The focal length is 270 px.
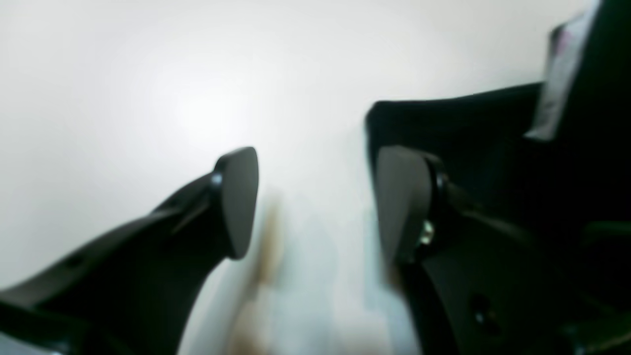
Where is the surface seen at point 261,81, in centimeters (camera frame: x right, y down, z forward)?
(-3.1, -5.1, 13.8)

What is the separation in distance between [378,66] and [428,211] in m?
0.102

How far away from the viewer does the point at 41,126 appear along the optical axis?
0.120 meters

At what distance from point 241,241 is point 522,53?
0.197 metres

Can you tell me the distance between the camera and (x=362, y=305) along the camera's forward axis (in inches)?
5.10

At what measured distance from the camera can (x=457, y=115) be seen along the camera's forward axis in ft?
0.429

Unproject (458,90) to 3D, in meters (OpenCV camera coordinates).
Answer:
(0.079, -0.052, 0.154)

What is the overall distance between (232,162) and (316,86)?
7.7 centimetres

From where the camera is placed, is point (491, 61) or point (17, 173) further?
point (491, 61)

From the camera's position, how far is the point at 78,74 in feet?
0.412

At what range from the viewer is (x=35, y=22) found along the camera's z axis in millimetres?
126

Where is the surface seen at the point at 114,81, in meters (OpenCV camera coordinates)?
(-0.099, -0.047, 0.127)

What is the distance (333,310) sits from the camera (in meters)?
0.128

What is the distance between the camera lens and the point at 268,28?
0.142 m

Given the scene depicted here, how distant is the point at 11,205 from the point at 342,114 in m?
0.156

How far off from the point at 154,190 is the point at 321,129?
8.5 centimetres

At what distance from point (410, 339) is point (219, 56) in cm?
17.0

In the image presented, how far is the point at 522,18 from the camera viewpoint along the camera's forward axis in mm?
169

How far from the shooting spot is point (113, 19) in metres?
0.131
